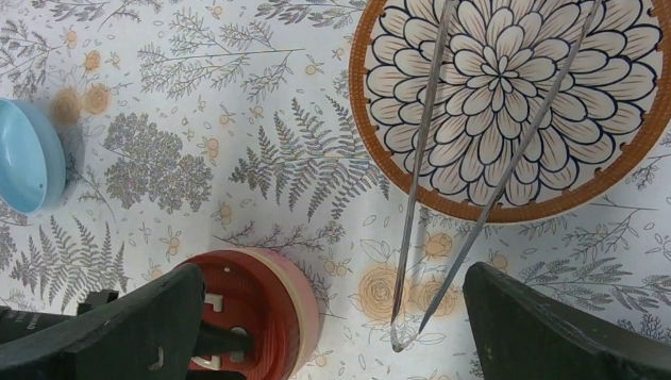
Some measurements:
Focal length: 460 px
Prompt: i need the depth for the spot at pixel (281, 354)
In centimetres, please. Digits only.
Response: 30.4

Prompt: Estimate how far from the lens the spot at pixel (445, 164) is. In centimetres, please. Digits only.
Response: 32.9

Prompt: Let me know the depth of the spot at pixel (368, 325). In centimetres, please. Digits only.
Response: 35.5

